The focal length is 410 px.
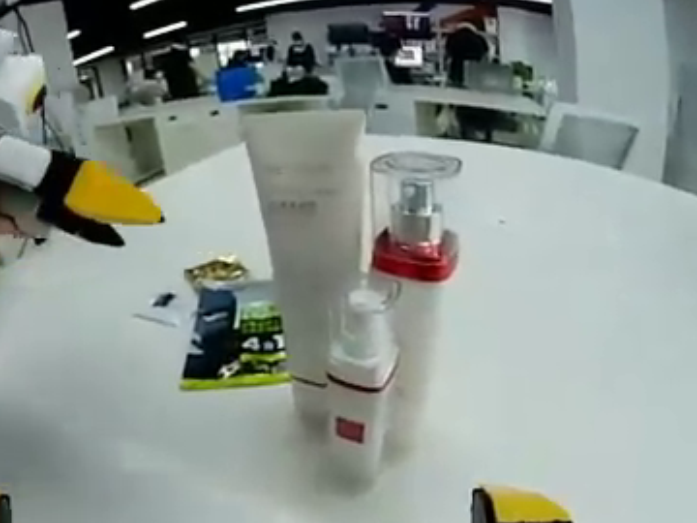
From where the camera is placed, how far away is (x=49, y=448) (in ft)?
0.698

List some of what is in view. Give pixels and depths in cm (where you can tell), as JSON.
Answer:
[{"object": "red label", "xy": [351, 429], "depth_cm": 18.7}, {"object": "red collar", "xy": [411, 268], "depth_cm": 17.9}, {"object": "white table", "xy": [634, 355]}, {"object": "tall white tube", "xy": [306, 248], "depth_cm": 20.6}]

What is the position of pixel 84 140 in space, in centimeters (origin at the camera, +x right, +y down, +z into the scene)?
(-223.3, -116.9, 298.2)

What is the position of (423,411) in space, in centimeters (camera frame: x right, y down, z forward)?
(4.5, 8.2, 21.9)

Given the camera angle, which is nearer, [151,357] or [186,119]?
[151,357]

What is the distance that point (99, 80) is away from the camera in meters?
4.156

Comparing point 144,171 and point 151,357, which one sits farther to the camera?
point 144,171

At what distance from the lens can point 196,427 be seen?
0.246 m

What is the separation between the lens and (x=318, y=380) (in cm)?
24.1

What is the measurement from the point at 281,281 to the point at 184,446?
5.01 inches

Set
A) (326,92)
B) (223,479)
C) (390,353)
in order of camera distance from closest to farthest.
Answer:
1. (390,353)
2. (223,479)
3. (326,92)

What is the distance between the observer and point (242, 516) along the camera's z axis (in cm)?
18.9

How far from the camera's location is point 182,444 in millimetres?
232

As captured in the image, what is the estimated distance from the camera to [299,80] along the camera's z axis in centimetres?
256.9

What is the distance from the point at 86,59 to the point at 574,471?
223.70 inches

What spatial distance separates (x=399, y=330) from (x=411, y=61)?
4.786 meters

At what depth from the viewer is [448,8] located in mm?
4309

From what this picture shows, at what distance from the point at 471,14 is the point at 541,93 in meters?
1.305
